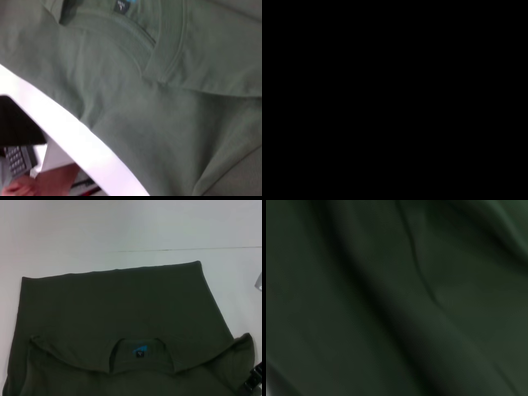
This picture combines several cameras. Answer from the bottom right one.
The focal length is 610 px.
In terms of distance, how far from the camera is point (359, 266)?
21.2cm

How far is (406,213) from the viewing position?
234 millimetres

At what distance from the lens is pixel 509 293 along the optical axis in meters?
0.266

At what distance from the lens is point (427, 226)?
0.240 m

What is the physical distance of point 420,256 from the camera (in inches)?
9.28

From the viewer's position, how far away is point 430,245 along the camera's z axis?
0.240 metres

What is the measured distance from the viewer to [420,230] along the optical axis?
0.237m

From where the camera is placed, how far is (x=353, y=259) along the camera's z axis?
212mm
